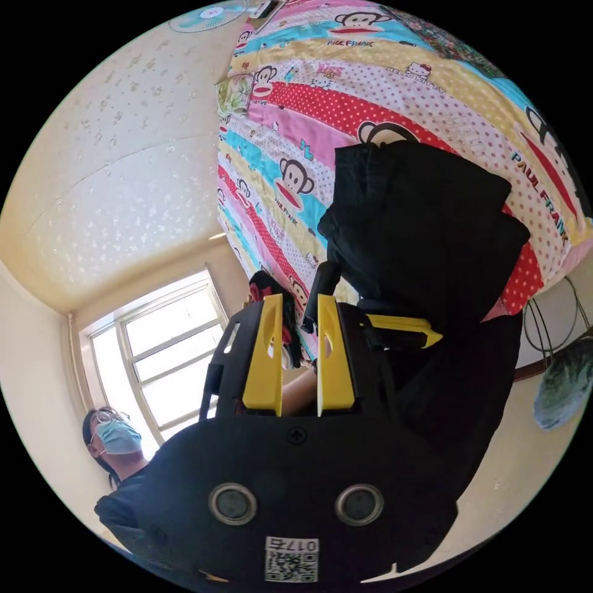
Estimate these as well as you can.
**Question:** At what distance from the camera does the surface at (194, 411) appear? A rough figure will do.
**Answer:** roughly 1.5 m

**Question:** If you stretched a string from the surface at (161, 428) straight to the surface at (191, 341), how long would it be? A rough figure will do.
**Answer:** roughly 1.2 m

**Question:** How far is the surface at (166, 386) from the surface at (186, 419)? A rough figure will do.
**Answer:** roughly 0.4 m

